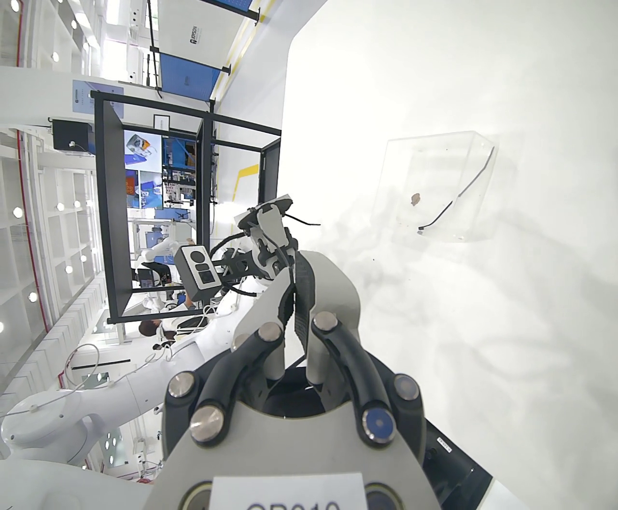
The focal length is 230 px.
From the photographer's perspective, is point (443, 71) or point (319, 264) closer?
point (319, 264)

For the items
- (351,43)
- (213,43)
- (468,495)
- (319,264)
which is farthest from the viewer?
(213,43)

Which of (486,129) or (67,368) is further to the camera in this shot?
(67,368)

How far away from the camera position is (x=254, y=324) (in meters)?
0.088

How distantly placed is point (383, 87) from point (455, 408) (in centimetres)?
40.2

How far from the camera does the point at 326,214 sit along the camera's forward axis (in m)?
0.432

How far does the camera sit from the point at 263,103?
7.274 feet

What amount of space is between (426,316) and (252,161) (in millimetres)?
2855

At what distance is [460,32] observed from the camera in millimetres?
213

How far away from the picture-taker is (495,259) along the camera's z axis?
0.203m

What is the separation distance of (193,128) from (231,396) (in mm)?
3992

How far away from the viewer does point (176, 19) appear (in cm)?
227.2

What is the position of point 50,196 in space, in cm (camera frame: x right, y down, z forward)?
(-414.8, -95.7, 349.3)

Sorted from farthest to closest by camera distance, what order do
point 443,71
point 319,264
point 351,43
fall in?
point 351,43 → point 443,71 → point 319,264

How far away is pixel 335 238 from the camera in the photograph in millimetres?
411

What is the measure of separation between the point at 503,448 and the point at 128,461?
17.966ft

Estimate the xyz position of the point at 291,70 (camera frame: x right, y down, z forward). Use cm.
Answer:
(-3.1, -44.3, 53.9)

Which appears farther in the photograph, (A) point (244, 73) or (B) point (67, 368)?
(B) point (67, 368)

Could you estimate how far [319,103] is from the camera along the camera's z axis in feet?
1.465

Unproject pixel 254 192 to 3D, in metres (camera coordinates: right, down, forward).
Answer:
(-0.572, -0.696, 2.666)

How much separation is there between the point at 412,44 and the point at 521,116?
0.174 m

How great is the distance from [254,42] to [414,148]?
10.577 ft

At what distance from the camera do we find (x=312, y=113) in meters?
0.467
